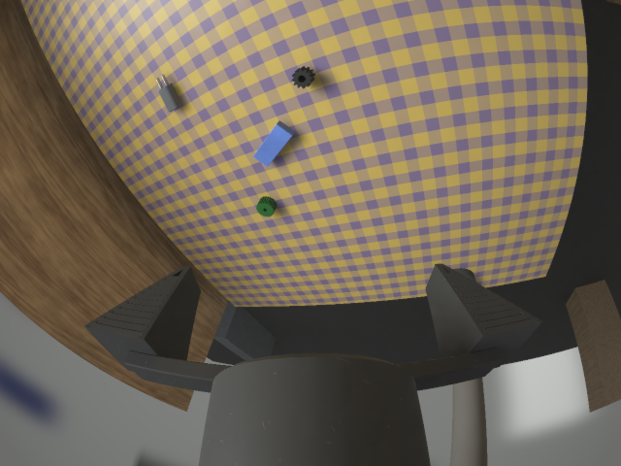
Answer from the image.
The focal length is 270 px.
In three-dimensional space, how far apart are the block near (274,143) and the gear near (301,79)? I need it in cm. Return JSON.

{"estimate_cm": 10.0}

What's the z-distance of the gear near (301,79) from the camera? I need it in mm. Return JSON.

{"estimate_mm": 295}

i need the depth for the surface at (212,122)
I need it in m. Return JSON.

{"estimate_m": 0.368}

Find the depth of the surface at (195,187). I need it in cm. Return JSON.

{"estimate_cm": 46.9}

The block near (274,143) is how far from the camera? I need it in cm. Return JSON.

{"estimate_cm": 36.2}

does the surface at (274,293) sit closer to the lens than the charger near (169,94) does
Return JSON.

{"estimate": false}

